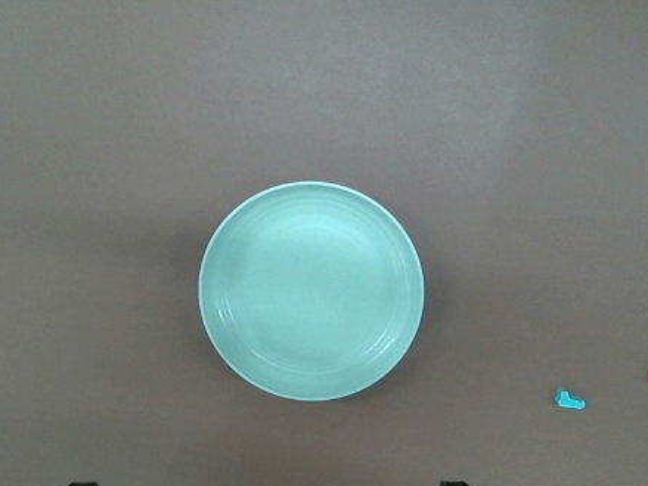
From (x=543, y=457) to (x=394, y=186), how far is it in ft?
0.984

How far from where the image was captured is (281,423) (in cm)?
54.6

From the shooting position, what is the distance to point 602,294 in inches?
20.51

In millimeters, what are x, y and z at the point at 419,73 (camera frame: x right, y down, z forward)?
(80, -143, 494)

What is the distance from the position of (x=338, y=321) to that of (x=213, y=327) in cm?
11.4

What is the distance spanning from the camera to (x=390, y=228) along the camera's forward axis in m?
0.499

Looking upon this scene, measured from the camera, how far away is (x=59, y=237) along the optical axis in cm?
52.0

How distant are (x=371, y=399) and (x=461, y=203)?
0.661ft

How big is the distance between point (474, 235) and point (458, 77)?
136mm

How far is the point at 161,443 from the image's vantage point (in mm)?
551

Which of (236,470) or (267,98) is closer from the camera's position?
(267,98)

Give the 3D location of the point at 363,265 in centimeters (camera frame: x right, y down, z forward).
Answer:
(3.5, 2.0, 51.6)

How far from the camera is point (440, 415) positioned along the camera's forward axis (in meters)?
0.542

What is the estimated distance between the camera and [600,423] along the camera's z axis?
0.541 metres

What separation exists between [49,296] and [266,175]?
0.236m

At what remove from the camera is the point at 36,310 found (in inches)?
20.92

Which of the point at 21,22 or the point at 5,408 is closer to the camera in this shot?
the point at 21,22

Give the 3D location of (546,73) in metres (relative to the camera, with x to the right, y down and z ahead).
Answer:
(0.186, -0.142, 0.492)

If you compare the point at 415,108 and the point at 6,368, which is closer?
the point at 415,108

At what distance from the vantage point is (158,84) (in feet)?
1.633

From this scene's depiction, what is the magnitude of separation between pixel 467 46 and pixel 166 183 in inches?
11.17
